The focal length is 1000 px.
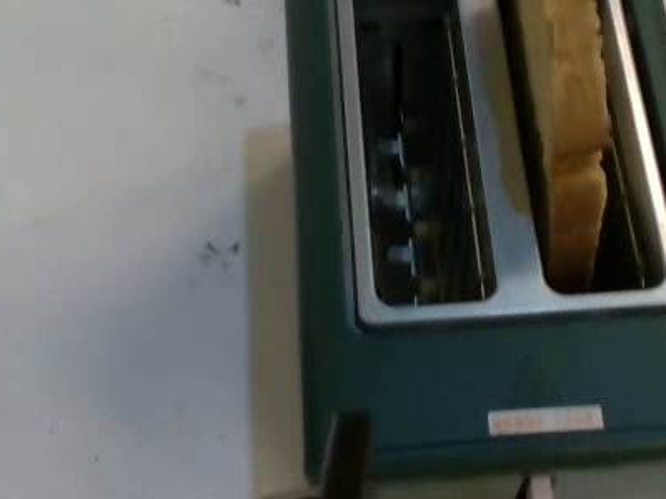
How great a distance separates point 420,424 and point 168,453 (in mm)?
193

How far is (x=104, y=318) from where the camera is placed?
1.515 feet

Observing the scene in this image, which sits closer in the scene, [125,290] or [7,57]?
[125,290]

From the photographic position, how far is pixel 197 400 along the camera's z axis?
1.445 ft

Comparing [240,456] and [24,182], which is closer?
[240,456]

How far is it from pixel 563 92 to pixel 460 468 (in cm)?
10.2

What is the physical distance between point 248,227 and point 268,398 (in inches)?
3.39

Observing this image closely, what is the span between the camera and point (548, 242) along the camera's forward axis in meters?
0.293

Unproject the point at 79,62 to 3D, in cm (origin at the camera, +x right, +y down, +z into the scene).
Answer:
(-12.9, -9.6, 53.0)

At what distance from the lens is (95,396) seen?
1.458 ft

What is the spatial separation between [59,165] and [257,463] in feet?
0.594

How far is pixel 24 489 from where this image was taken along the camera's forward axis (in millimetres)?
427

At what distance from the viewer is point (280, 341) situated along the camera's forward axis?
17.74 inches

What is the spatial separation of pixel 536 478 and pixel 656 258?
73 millimetres

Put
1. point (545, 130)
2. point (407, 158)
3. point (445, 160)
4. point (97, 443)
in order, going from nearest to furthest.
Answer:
point (545, 130), point (445, 160), point (407, 158), point (97, 443)

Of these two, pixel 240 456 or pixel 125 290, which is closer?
pixel 240 456

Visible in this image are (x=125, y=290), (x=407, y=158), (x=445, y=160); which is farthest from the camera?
(x=125, y=290)

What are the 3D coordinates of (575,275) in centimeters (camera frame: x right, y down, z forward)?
(7.4, 0.8, 30.5)

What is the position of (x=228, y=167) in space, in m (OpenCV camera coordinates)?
(-0.050, -0.040, 0.495)

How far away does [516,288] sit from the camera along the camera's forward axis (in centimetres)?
28.0

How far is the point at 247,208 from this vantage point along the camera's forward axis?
484 millimetres

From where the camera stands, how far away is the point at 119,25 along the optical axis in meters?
0.540
